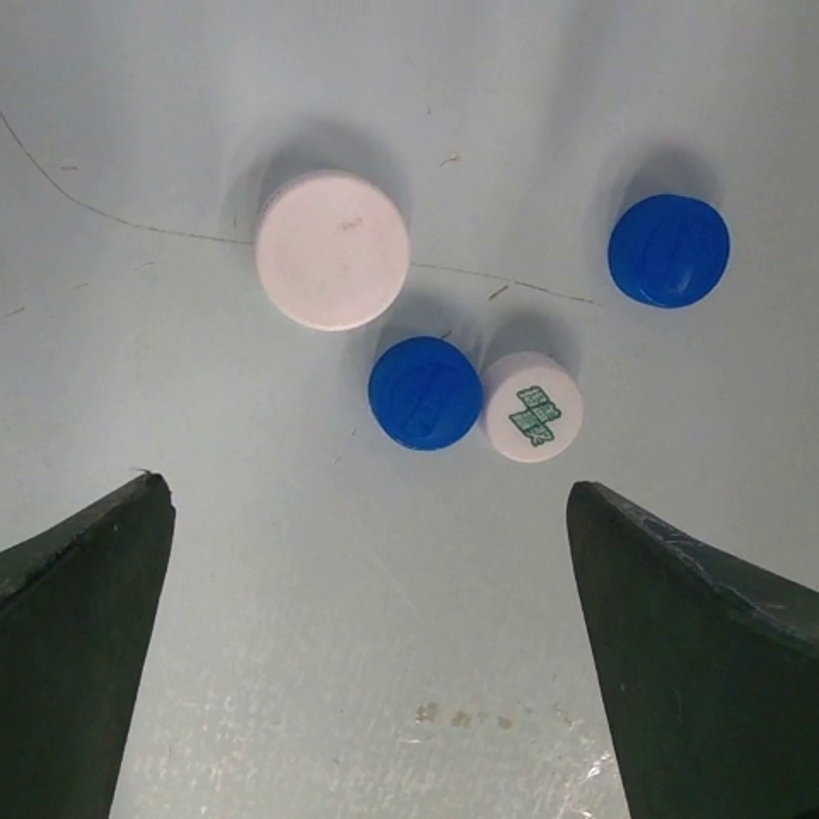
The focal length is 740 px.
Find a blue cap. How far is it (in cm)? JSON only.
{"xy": [669, 251], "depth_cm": 19.6}
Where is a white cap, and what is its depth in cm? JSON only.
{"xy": [331, 239], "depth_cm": 18.2}
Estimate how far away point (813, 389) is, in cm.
22.8
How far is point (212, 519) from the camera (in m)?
0.21
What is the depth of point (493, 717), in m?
0.25
